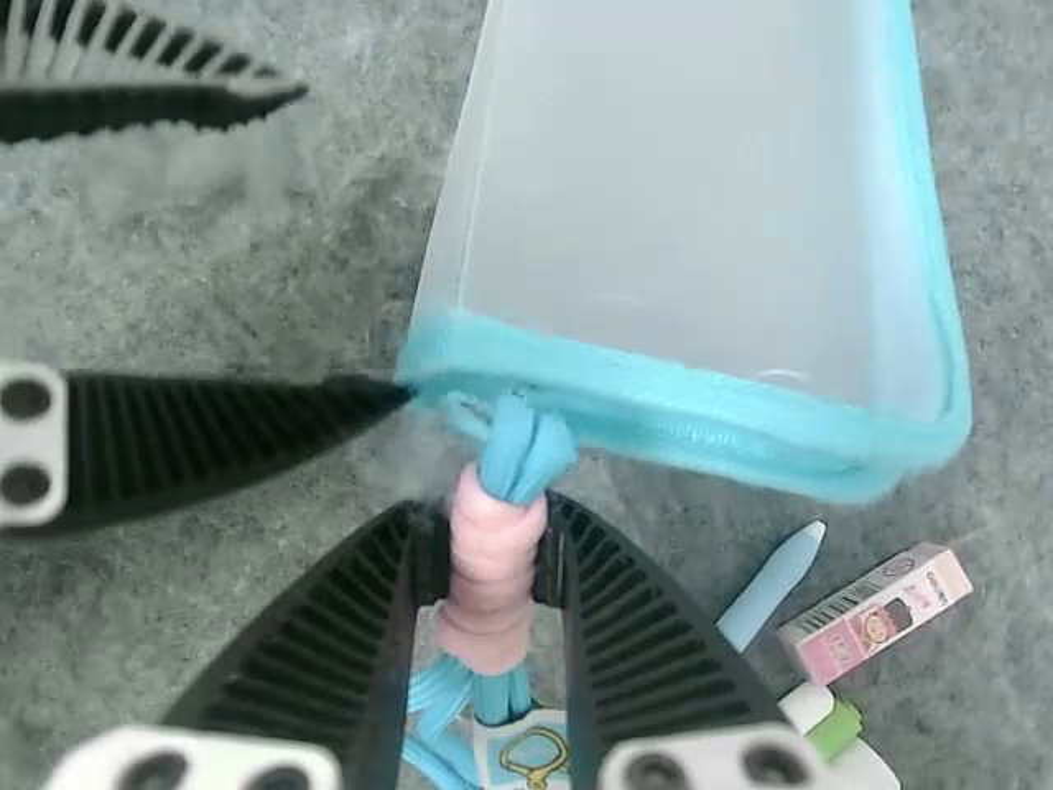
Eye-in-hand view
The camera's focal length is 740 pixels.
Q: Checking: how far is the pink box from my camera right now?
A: ~22.9 cm.
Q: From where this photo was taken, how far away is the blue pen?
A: ~23.5 cm.
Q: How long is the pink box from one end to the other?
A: ~5.9 cm.
